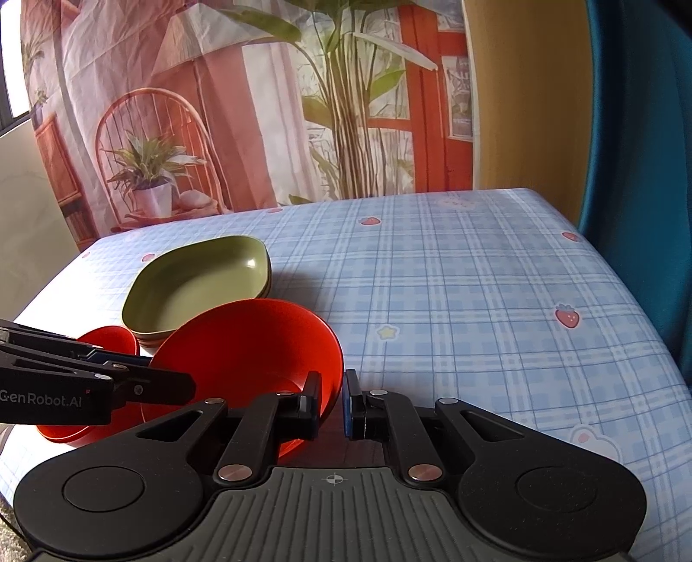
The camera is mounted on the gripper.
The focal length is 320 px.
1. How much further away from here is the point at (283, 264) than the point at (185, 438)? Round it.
0.31 m.
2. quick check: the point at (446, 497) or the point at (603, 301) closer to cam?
The point at (446, 497).
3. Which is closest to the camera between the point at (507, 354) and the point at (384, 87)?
The point at (507, 354).
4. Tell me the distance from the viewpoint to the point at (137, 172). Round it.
0.67 m.
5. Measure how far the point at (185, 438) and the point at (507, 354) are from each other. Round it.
0.22 m.
